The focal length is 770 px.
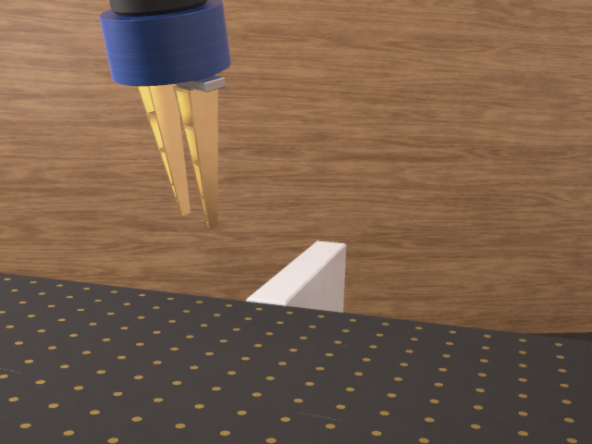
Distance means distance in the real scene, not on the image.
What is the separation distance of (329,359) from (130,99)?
7.287 ft

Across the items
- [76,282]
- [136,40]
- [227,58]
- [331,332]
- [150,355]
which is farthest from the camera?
[76,282]

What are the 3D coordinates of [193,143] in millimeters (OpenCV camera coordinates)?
(-67, -51, 508)

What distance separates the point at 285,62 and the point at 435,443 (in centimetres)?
239.4

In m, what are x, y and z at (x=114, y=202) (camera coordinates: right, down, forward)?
(-0.677, -0.074, 2.886)

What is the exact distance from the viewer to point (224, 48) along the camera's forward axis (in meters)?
0.487

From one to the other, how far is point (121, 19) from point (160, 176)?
2.464 metres

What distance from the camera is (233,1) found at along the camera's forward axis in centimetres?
279.6

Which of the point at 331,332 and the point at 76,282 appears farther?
the point at 76,282

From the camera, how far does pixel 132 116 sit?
111.46 inches

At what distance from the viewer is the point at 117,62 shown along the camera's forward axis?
0.474 meters

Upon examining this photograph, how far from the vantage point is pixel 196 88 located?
47.4 centimetres

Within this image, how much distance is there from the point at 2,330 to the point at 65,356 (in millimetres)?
110

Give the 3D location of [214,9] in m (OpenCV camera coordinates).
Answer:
(-0.050, -0.130, 0.471)

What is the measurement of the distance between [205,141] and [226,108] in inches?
94.81

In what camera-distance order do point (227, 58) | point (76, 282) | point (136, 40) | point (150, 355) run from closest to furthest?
point (136, 40), point (227, 58), point (150, 355), point (76, 282)

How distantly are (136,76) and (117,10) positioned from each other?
0.134 feet

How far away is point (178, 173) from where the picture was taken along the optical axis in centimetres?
54.7

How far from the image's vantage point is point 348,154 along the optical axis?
2.968 m

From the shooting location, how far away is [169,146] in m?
0.537

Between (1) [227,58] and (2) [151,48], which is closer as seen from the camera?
(2) [151,48]

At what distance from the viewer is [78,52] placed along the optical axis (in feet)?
9.058
